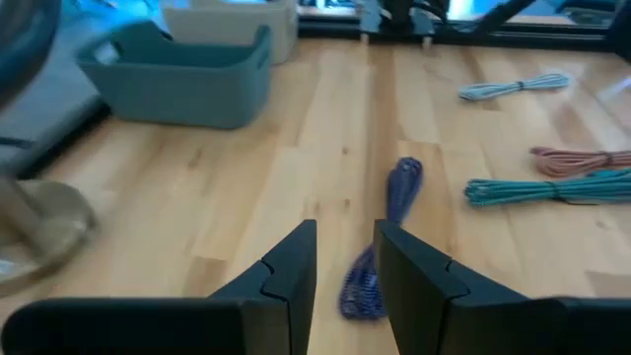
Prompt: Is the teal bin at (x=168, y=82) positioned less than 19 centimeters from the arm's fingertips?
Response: nope

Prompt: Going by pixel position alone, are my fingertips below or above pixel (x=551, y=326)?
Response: above

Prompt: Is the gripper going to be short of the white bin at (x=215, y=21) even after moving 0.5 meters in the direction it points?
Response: nope

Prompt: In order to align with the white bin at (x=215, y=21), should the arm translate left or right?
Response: left

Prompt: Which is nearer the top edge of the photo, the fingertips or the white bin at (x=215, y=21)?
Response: the white bin at (x=215, y=21)

